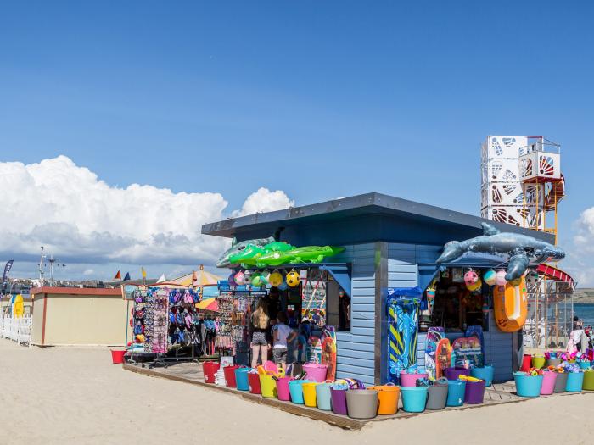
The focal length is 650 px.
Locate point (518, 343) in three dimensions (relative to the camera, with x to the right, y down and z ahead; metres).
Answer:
(4.74, 2.60, 13.98)

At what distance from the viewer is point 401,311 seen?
11266mm

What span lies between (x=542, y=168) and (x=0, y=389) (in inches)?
1080

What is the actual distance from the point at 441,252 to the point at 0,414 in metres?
8.21

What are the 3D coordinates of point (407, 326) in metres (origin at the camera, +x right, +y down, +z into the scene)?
(1.92, 1.81, 11.31)

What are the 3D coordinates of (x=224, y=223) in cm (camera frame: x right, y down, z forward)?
(-183, 2, 1644)

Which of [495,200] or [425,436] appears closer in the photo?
[425,436]

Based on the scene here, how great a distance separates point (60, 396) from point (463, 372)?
746cm

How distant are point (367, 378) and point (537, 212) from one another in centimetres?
2459

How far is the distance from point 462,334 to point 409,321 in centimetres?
183

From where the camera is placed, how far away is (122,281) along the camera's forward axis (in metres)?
33.9

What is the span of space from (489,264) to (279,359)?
439 centimetres

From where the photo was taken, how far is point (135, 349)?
16.7 meters

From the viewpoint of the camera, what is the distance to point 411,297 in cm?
1135

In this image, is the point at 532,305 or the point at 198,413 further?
the point at 532,305

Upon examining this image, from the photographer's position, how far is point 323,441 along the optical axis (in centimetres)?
881

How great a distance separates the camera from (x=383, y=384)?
11227mm

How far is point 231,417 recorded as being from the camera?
10.2 meters

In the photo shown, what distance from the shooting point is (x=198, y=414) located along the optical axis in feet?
34.1

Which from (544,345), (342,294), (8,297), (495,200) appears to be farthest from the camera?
(8,297)

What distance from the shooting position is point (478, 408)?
10422mm

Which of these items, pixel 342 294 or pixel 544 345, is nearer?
pixel 342 294

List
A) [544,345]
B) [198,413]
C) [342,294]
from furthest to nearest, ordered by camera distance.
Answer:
[544,345]
[342,294]
[198,413]
